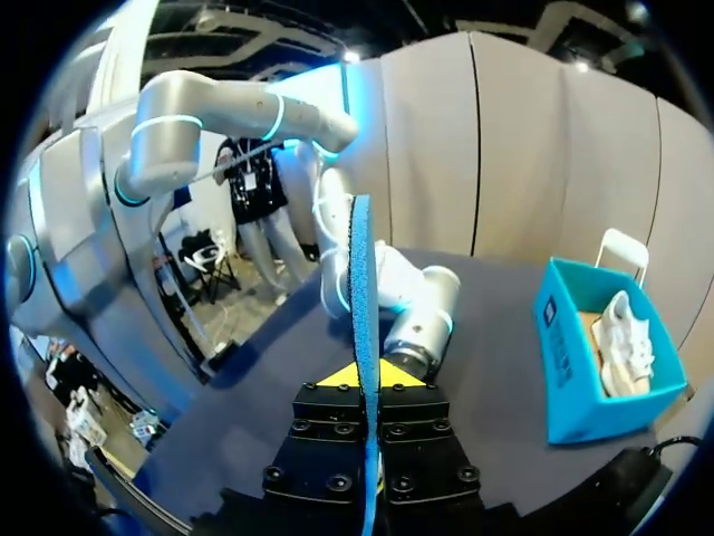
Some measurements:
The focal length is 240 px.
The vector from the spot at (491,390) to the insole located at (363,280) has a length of 0.39 m.
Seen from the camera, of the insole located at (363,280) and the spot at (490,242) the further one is the spot at (490,242).
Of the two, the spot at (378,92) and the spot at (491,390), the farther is the spot at (378,92).
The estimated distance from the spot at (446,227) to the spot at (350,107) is 1.21 m.
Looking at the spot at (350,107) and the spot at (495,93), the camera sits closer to the spot at (495,93).
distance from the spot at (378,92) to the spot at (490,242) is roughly 1.42 m
